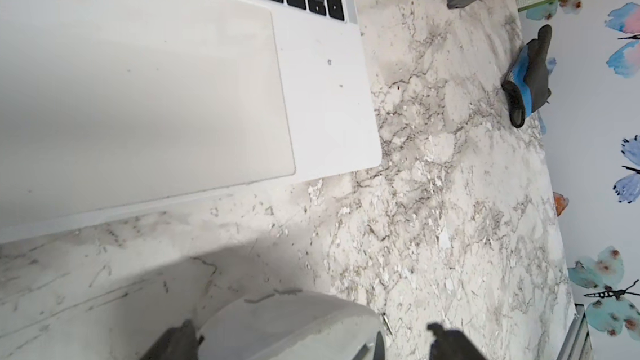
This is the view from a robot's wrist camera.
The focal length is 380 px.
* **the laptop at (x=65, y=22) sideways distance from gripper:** Left: 0.086 m
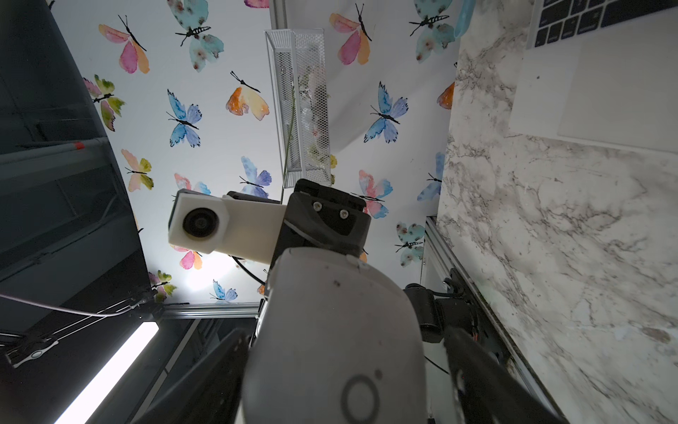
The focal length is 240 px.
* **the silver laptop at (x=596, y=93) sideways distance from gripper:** Right: 0.235 m
